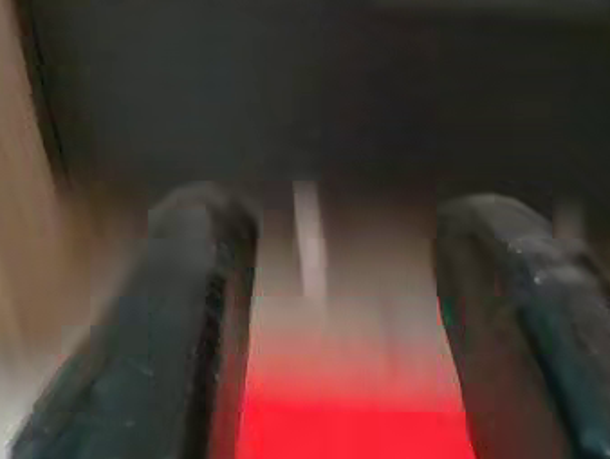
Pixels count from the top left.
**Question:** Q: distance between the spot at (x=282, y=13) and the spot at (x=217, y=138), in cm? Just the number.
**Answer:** 18.8

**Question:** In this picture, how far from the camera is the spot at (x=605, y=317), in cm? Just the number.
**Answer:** 6.5

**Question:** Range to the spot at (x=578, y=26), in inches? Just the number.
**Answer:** 31.3

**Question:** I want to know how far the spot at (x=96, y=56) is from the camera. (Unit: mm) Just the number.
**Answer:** 900

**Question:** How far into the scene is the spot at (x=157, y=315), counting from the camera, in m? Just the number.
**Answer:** 0.066

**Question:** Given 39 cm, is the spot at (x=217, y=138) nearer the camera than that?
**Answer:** No

